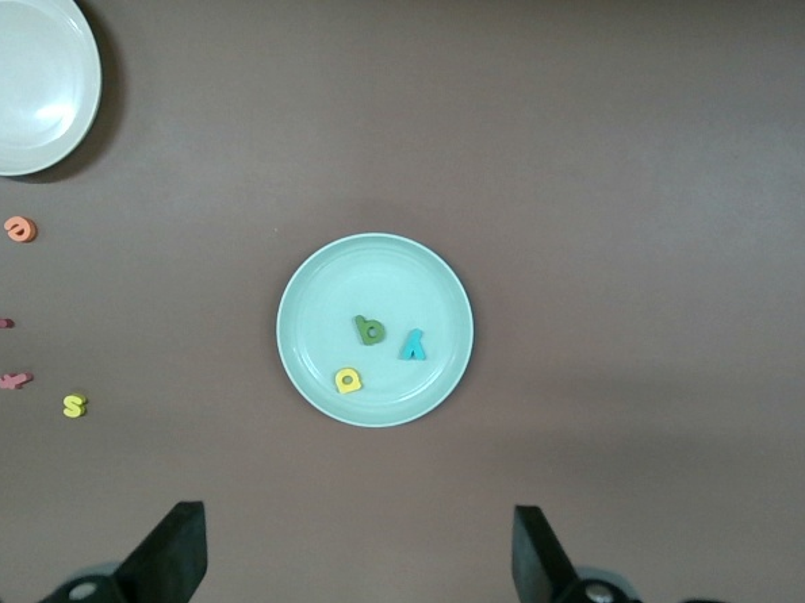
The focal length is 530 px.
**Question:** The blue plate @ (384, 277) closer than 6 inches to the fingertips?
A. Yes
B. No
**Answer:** B.

